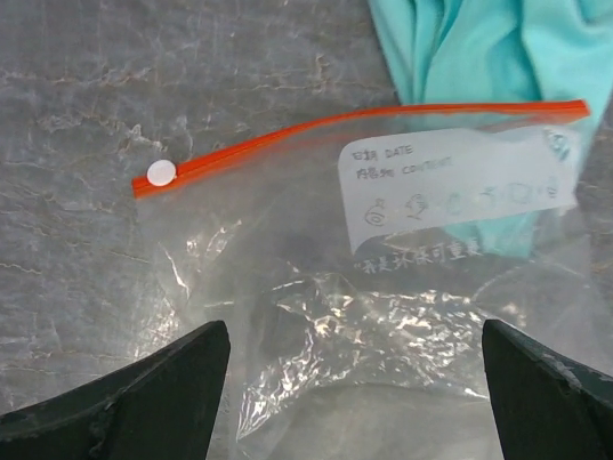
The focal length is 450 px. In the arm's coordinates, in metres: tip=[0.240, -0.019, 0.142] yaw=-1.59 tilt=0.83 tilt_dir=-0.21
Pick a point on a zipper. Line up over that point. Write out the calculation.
Zipper: pixel (564, 111)
Going straight down, the gripper lands at: (314, 291)
Gap right in the image ≈ 0.142 m
Gap up in the image ≈ 0.104 m
Image right, in the arm's axes = (cos(yaw), sin(yaw)) = (cos(-1.59), sin(-1.59)) = (-0.019, -1.000)
Image up, in the arm's axes = (-sin(yaw), cos(yaw)) = (1.000, -0.019)
Move = gap right × image right + gap up × image up = 0.142 × (-0.019, -1.000) + 0.104 × (1.000, -0.019) = (0.101, -0.144) m
New position = tip + move = (0.240, -0.019) + (0.101, -0.144) = (0.341, -0.163) m
Distance to move = √(0.101² + (-0.144)²) = 0.176 m
Lined up already (within 0.02 m)? 0.176 ≥ 0.02, so no
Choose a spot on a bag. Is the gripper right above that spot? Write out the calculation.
Bag: pixel (328, 251)
Going straight down, the gripper lands at: (314, 291)
Gap right in the image ≈ 0.010 m
Gap up in the image ≈ 0.023 m
Image right, in the arm's axes = (cos(yaw), sin(yaw)) = (cos(-1.59), sin(-1.59)) = (-0.019, -1.000)
Image up, in the arm's axes = (-sin(yaw), cos(yaw)) = (1.000, -0.019)
Move = gap right × image right + gap up × image up = 0.010 × (-0.019, -1.000) + 0.023 × (1.000, -0.019) = (0.023, -0.010) m
New position = tip + move = (0.240, -0.019) + (0.023, -0.010) = (0.263, -0.029) m
Distance to move = √(0.023² + (-0.010)²) = 0.025 m
Lined up (within 0.02 m)? 0.025 ≥ 0.02, so no
